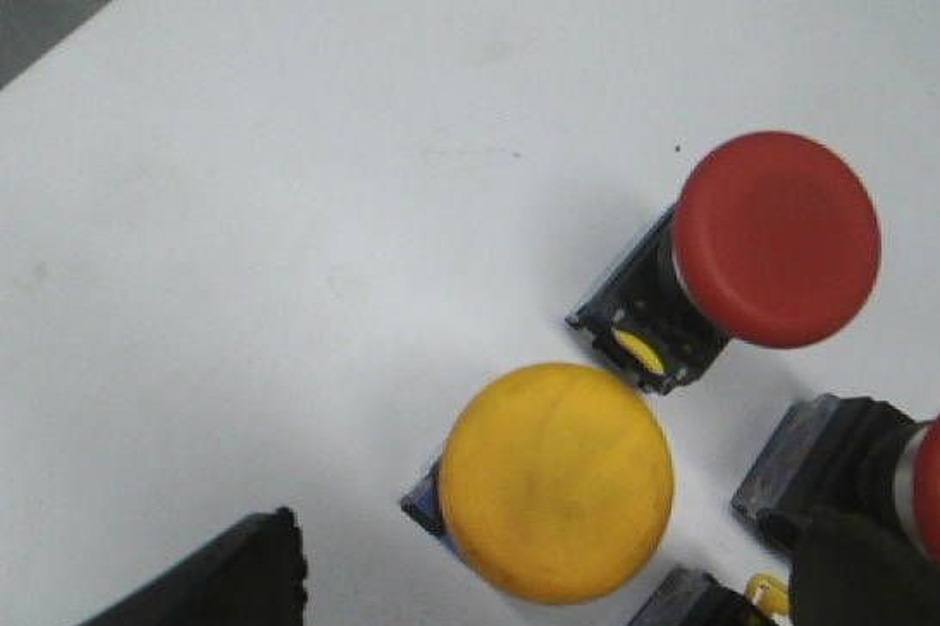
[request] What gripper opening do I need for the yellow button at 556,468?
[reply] ~3.8 centimeters
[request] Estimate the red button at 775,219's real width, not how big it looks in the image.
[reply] ~3.7 centimeters
